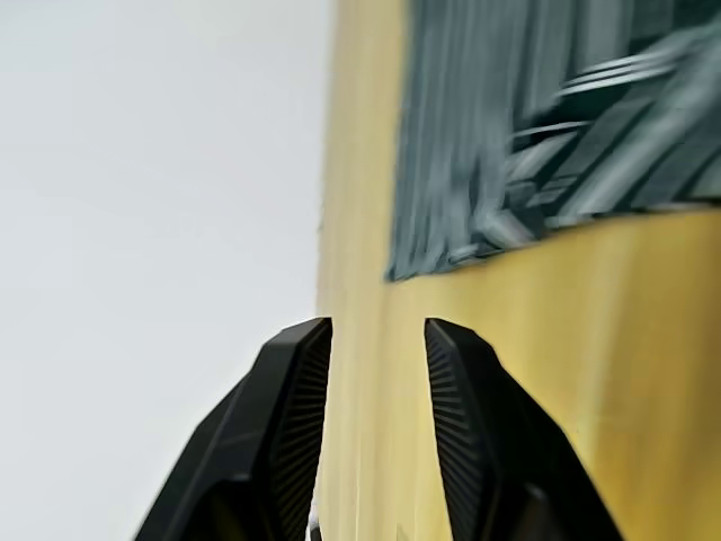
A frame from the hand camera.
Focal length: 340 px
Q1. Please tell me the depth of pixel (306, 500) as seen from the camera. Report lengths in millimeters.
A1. 72

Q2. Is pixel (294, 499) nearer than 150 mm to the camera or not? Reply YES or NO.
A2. YES

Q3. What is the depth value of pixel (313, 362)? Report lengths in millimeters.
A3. 77

